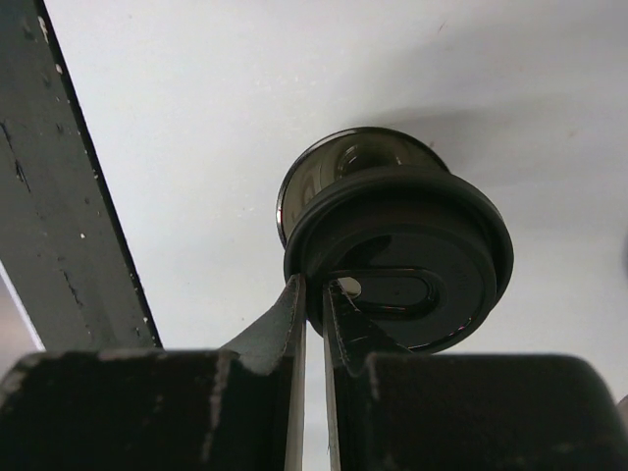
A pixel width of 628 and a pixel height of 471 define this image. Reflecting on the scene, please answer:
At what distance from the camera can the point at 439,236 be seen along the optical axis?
0.14m

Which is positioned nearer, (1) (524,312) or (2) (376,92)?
(2) (376,92)

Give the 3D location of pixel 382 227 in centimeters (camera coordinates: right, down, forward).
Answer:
(2.3, -0.4, 13.6)

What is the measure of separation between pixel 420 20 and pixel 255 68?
0.11 metres

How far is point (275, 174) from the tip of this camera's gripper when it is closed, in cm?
14.8

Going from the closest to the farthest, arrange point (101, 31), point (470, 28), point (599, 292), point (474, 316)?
point (474, 316), point (470, 28), point (101, 31), point (599, 292)

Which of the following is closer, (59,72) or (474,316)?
(474,316)

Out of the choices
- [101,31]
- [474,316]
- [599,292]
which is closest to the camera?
[474,316]

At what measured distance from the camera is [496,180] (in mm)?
260

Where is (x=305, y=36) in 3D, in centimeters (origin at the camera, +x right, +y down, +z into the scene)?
(-0.8, -12.7, 24.1)

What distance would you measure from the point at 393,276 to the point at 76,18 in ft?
0.90

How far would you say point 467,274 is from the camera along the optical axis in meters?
0.14

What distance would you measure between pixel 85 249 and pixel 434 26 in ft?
1.04

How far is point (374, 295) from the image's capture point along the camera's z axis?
15.9 cm

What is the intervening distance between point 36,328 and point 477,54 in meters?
0.44

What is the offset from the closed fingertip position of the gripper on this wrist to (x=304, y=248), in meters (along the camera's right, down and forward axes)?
(-0.004, -0.013, 0.005)

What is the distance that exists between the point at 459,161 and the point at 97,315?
0.34m

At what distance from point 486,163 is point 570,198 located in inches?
2.49

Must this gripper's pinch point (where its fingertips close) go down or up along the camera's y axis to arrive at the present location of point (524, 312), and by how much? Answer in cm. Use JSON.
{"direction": "down", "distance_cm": 4.1}

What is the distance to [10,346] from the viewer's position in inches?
15.14

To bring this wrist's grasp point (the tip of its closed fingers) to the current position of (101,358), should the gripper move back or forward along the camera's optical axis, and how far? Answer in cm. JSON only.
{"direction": "back", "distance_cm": 11.5}

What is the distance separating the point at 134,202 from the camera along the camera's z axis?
0.30 metres

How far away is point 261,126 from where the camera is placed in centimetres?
26.7

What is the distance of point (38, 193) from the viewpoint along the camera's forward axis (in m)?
0.31

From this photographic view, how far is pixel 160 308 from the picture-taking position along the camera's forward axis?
0.34m

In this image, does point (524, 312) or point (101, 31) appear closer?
point (101, 31)

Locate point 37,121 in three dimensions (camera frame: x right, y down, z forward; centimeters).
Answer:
(-21.1, -8.8, 28.5)
